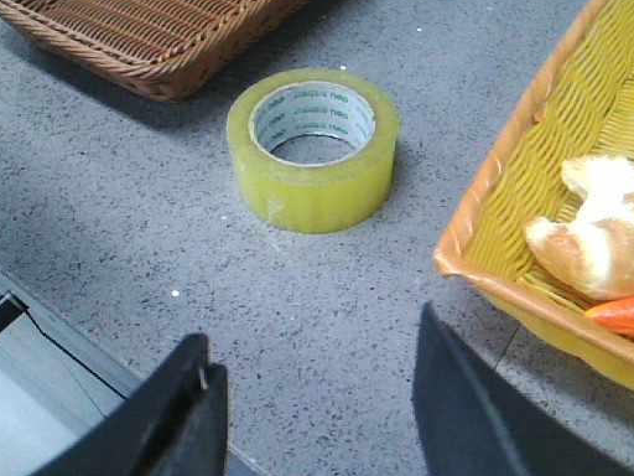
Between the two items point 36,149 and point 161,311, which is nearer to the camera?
point 161,311

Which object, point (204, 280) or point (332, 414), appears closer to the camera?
point (332, 414)

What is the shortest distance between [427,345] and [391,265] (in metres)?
0.278

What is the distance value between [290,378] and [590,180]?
0.684 feet

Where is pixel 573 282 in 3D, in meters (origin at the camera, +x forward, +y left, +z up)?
(0.325, -0.134, -0.023)

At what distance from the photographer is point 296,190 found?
14.33 inches

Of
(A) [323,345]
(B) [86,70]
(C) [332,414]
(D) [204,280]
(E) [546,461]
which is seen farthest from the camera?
(B) [86,70]

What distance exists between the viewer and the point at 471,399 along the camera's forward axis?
0.282 feet

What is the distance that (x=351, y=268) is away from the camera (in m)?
0.381

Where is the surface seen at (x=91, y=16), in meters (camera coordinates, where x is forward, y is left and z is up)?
(0.525, 0.198, 0.194)

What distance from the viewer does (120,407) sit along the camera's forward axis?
87 mm

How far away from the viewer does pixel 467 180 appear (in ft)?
1.389

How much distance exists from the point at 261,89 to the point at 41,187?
16.8 centimetres

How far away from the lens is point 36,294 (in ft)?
1.216

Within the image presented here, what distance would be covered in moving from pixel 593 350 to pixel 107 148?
0.344 m

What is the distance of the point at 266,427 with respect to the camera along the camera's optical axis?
321mm

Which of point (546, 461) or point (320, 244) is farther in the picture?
point (320, 244)

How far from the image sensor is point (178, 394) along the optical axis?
0.293 ft

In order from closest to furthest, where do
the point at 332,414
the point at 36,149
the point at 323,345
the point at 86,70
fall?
the point at 332,414 < the point at 323,345 < the point at 36,149 < the point at 86,70

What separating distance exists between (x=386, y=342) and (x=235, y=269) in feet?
0.339

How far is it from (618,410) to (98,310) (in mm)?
291

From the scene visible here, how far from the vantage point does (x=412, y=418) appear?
1.061ft

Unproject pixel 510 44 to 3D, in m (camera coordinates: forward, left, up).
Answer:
(0.515, -0.164, 0.164)
